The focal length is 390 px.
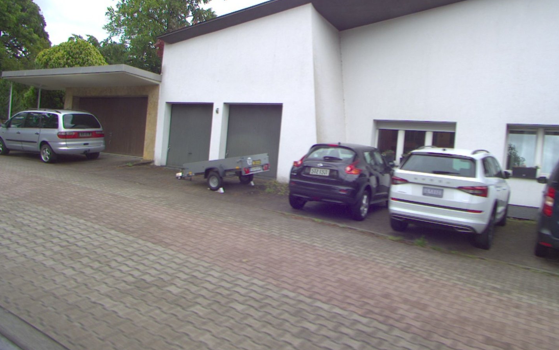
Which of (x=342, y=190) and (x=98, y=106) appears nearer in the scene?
(x=342, y=190)

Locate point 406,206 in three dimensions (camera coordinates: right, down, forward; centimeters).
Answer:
(218, 52, 650)

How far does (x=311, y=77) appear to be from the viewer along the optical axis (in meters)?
11.0

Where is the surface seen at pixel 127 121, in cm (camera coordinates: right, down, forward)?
(-603, -207, 1595)

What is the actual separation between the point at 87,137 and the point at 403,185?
11.6 m

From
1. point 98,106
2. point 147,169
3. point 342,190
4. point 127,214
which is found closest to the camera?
point 127,214

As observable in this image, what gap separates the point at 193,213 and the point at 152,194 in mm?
2097

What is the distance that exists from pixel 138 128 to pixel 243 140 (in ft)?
17.0

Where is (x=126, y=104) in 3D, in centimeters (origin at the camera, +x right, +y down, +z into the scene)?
(-610, -273, 1601)

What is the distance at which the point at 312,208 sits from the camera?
901 centimetres

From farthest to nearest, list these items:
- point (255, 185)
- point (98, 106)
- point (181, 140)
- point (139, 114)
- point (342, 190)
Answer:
point (98, 106) > point (139, 114) > point (181, 140) > point (255, 185) > point (342, 190)

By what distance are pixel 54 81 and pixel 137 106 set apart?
4291 millimetres

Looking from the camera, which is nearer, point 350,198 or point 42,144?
point 350,198

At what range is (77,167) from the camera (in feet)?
43.4

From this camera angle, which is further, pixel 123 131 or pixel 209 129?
pixel 123 131

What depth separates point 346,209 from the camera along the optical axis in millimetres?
9258

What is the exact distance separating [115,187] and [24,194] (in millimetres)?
2019

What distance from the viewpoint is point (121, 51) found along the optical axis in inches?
1269

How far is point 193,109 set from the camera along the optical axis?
45.9 feet

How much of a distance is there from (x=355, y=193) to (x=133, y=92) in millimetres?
11003

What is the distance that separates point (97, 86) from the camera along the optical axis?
16.6 m

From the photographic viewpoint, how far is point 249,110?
12648 millimetres

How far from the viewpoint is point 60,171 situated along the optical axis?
11503 millimetres
